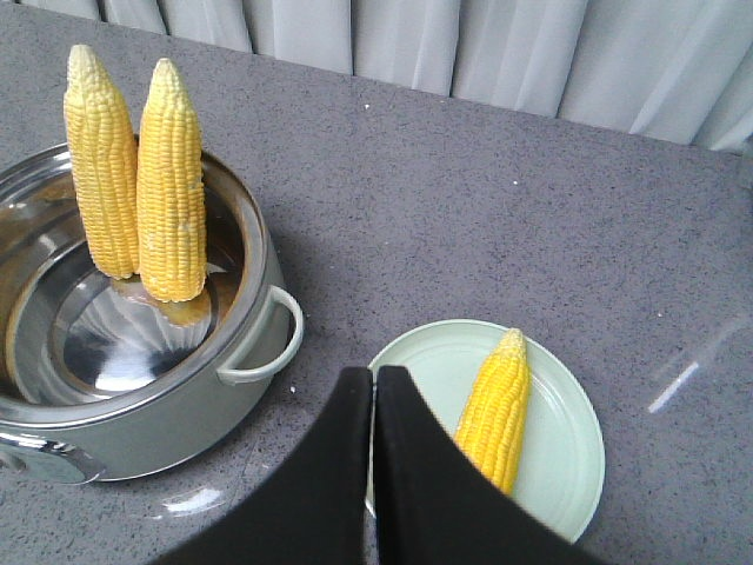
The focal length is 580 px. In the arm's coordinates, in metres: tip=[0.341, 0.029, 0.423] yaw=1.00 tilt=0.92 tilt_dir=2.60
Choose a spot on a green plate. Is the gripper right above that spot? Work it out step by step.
Green plate: pixel (560, 476)
Going straight down, the gripper lands at: (377, 560)
Gap right in the image ≈ 0.135 m
Gap up in the image ≈ 0.055 m
Image right, in the arm's axes = (cos(yaw), sin(yaw)) = (cos(1.00), sin(1.00)) = (0.540, 0.841)
Image up, in the arm's axes = (-sin(yaw), cos(yaw)) = (-0.841, 0.540)
Move = gap right * image right + gap up * image up = 0.135 * (0.540, 0.841) + 0.055 * (-0.841, 0.540) = (0.027, 0.143) m
Goal = tip + move = (0.341, 0.029) + (0.027, 0.143) = (0.368, 0.172) m
Length of the move = sqrt(0.027^2 + 0.143^2) = 0.146 m
Lined up (within 0.02 m)? 0.146 >= 0.02, so no
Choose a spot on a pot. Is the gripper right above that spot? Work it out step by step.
Pot: pixel (121, 383)
Going straight down, the gripper lands at: (377, 560)
Gap right in the image ≈ -0.198 m
Gap up in the image ≈ 0.120 m
Image right, in the arm's axes = (cos(yaw), sin(yaw)) = (cos(1.00), sin(1.00)) = (0.540, 0.841)
Image up, in the arm's axes = (-sin(yaw), cos(yaw)) = (-0.841, 0.540)
Move = gap right * image right + gap up * image up = -0.198 * (0.540, 0.841) + 0.120 * (-0.841, 0.540) = (-0.208, -0.102) m
Goal = tip + move = (0.341, 0.029) + (-0.208, -0.102) = (0.133, -0.073) m
Length of the move = sqrt((-0.208)^2 + (-0.102)^2) = 0.232 m
Lined up (within 0.02 m)? 0.232 >= 0.02, so no
